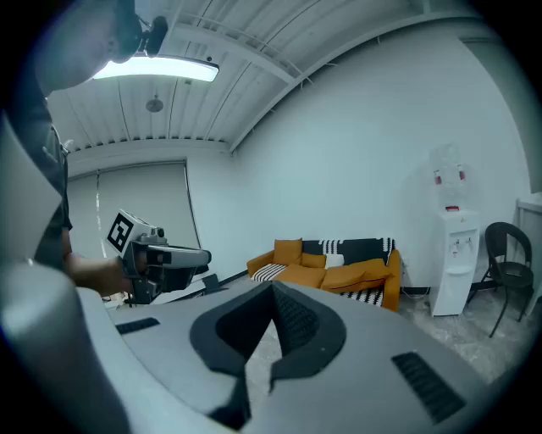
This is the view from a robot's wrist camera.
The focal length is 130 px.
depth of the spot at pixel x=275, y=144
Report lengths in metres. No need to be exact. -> About 1.87 metres from the camera.
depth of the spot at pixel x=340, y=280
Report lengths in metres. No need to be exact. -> About 0.81 metres from the camera.
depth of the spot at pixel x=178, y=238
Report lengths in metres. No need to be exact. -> About 2.02 metres from the camera.
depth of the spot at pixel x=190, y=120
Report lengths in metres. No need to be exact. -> About 1.63 metres from the camera.
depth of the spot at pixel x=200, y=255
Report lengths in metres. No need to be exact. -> About 0.19 metres from the camera.
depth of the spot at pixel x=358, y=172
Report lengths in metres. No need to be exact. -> About 1.11 metres from the camera.
